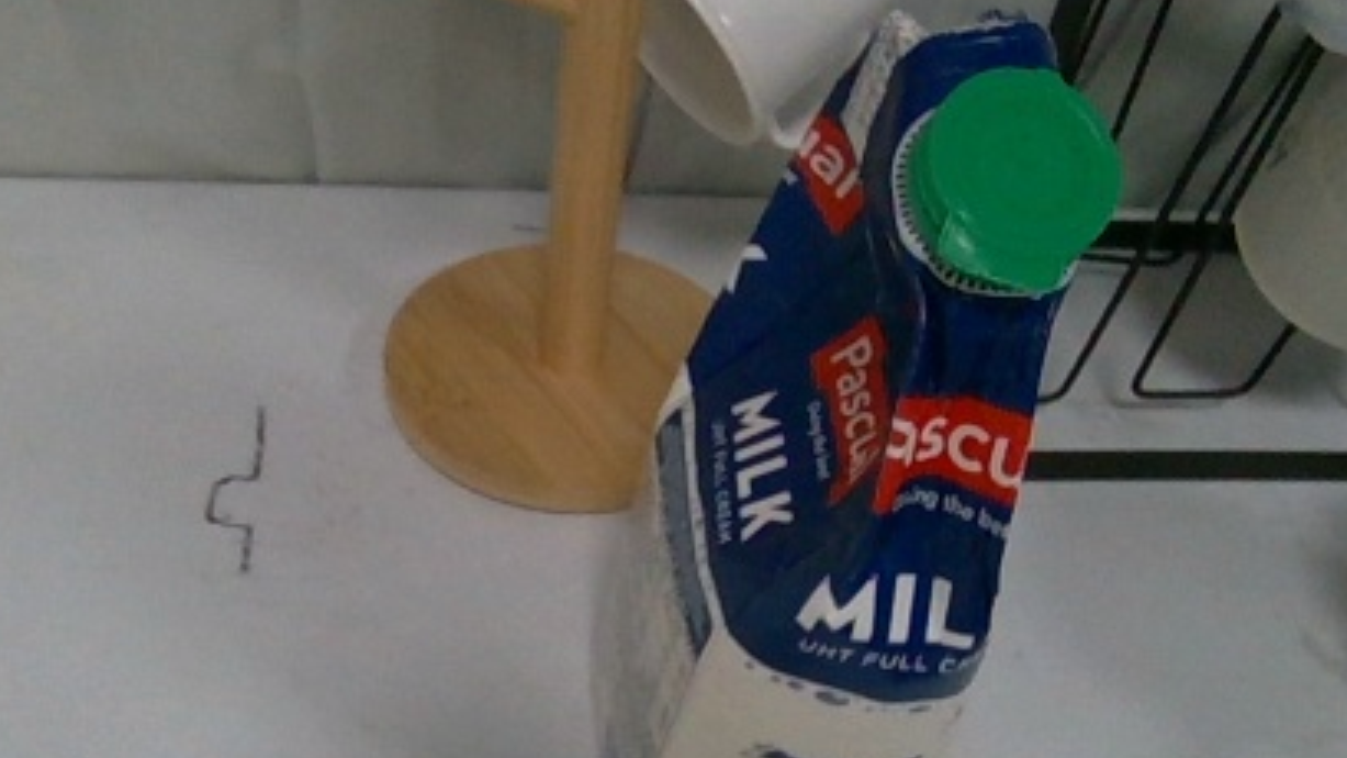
Operator: Can you tell whether the green cap is broader than 6.8 cm? (Y/N)
Robot: N
Operator: What's the distance from my viewpoint to the wooden mug tree? No need to be exact.
Robot: Close to 44 cm.
